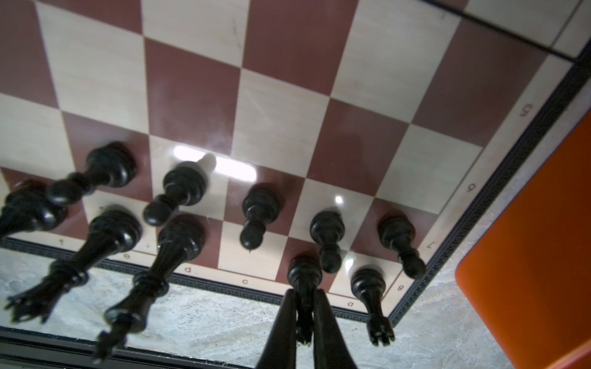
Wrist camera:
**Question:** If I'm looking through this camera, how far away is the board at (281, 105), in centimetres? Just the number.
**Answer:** 7.4

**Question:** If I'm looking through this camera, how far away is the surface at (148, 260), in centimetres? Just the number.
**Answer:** 10.9

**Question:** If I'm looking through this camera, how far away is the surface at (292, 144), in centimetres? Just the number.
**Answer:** 8.0

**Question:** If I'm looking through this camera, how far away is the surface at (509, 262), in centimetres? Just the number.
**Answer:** 10.3

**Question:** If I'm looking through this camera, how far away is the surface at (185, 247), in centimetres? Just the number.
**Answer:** 9.2

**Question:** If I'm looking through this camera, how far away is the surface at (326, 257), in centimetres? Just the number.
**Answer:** 7.8

